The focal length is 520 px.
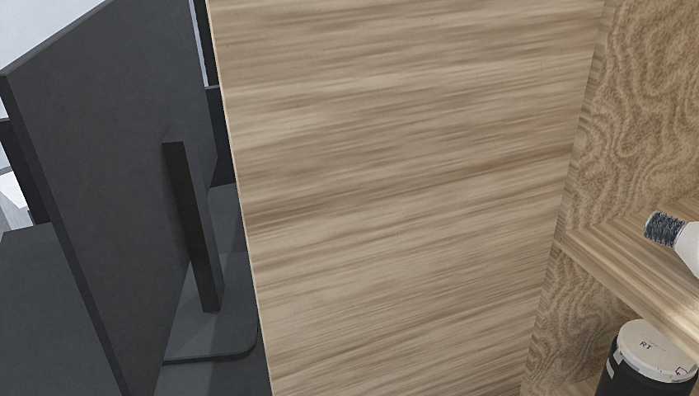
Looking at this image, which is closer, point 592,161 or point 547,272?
point 592,161

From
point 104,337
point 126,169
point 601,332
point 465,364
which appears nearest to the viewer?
point 104,337

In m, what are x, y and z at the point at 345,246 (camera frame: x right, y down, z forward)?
(-0.003, 0.037, 0.396)

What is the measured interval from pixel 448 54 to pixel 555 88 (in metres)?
0.104

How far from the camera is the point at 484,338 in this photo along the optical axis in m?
0.521

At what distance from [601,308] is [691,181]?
0.518 ft

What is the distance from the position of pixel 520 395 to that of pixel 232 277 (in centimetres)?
44.8

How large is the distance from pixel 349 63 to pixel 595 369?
0.507m

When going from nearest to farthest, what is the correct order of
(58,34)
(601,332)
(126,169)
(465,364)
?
(58,34), (126,169), (465,364), (601,332)

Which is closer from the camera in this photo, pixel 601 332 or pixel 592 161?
pixel 592 161

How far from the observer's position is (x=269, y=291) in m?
0.390

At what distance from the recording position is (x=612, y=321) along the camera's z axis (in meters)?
0.581

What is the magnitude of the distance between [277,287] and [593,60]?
294mm

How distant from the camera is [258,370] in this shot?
0.672 meters

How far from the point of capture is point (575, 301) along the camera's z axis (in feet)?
1.753

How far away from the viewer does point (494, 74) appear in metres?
0.368

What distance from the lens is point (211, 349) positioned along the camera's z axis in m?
0.691

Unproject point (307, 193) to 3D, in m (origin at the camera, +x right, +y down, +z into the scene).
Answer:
(-0.029, -0.003, 0.360)

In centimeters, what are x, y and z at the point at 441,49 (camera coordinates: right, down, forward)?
(6.0, -9.8, 34.2)

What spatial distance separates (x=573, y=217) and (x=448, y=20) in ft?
0.759

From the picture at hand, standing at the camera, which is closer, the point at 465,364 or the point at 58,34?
the point at 58,34

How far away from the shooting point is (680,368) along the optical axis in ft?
1.559

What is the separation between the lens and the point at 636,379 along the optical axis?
490 mm
